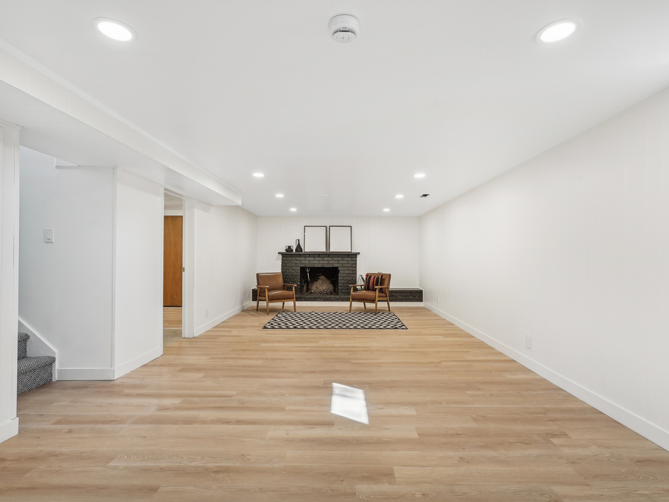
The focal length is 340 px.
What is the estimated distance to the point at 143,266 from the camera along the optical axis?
3861mm

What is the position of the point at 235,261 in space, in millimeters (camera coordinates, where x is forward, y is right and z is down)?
(7096, -2038, 221)

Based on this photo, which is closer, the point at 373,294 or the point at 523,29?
the point at 523,29

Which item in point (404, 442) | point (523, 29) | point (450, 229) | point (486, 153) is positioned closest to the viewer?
point (523, 29)

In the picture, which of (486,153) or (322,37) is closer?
(322,37)

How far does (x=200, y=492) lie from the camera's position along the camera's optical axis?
173cm

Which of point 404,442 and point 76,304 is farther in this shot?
point 76,304

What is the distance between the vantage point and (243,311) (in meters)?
7.41

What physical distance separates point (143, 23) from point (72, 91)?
100 cm

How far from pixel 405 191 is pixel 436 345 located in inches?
93.8

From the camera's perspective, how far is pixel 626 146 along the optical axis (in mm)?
2441

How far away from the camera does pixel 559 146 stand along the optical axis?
10.3 ft

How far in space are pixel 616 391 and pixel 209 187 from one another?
4551mm

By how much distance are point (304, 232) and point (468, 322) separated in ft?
15.4

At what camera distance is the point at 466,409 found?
2674mm

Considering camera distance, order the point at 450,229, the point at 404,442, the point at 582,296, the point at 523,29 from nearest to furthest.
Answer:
1. the point at 523,29
2. the point at 404,442
3. the point at 582,296
4. the point at 450,229

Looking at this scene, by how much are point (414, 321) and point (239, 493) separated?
504 centimetres

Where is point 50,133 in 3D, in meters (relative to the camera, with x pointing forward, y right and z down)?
(2.45, -2.02, -0.84)

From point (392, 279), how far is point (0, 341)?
7.45 m

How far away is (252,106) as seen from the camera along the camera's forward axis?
2.38 m

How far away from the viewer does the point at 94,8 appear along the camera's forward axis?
1439 mm

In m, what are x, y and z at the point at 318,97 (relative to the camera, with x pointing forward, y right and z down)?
(2.24, -0.10, -1.00)

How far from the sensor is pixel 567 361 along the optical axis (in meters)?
3.04
